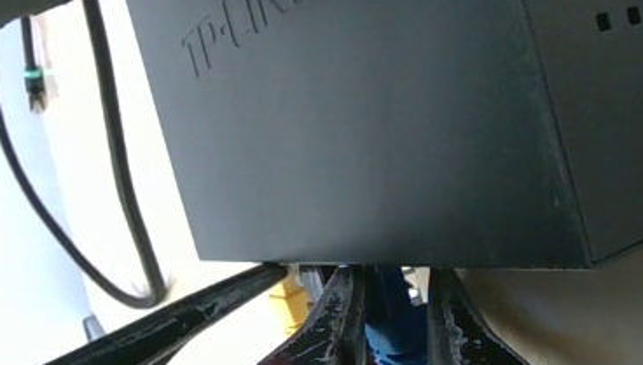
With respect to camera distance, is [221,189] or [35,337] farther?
[35,337]

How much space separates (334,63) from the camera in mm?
118

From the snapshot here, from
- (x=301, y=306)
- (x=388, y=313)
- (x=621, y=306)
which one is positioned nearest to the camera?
(x=621, y=306)

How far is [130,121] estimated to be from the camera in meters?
0.377

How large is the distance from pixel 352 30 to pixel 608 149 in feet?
0.147

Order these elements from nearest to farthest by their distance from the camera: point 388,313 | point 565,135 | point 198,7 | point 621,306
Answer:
point 565,135 → point 621,306 → point 388,313 → point 198,7

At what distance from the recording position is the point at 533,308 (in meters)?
0.128

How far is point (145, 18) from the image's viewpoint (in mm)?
205

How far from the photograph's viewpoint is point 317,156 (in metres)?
0.132

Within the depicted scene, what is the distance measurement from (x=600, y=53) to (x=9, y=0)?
141 millimetres

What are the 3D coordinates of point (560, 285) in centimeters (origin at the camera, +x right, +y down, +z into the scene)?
(4.0, 1.7, 12.1)

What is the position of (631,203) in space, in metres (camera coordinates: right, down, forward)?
(0.034, 0.002, 0.079)

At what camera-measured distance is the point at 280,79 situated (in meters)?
0.138

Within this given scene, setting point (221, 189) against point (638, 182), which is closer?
point (638, 182)

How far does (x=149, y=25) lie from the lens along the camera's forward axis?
20.3 centimetres

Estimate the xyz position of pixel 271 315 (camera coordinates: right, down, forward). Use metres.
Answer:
(-0.016, 0.046, 0.266)

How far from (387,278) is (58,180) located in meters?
0.594

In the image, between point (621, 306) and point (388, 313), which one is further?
point (388, 313)

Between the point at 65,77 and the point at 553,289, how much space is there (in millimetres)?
452

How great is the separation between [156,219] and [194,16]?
0.726 feet

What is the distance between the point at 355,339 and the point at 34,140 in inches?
24.84

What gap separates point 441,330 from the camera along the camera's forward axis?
0.353 ft

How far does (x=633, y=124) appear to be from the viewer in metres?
0.080
